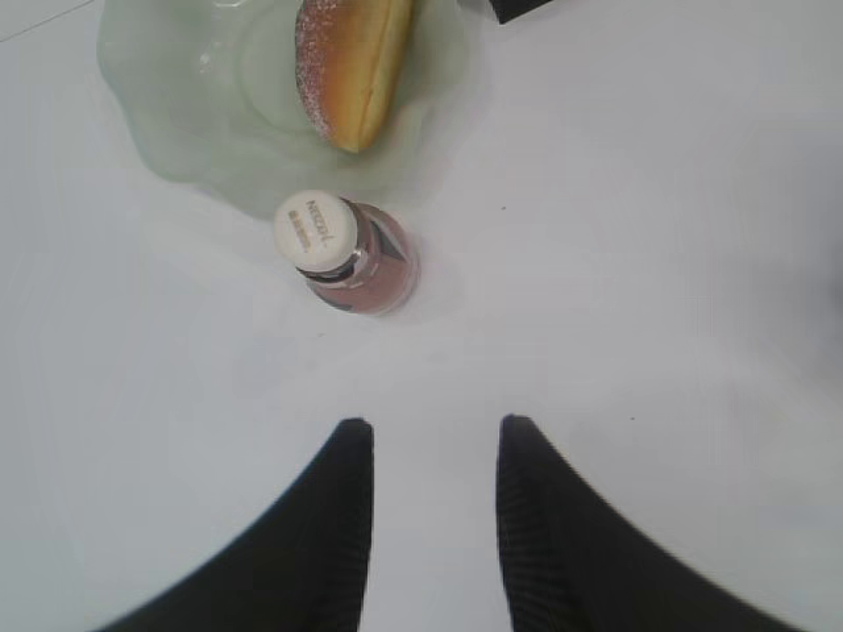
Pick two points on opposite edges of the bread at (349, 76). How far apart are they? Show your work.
Real span ≈ 5.8 cm
Endpoints: (297, 76), (398, 76)
Span in pixels = 398 - 297 = 101 px
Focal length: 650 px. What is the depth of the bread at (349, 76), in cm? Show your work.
Distance = focal length · real span / span in pixels = 650 · 5.8 / 101 = 37.3 cm
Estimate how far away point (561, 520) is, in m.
0.084
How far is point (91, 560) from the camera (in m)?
0.421
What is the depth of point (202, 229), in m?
0.427
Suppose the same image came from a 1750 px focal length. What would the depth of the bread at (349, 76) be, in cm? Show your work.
Distance = focal length · real span / span in pixels = 1750 · 5.8 / 101 = 100.5 cm
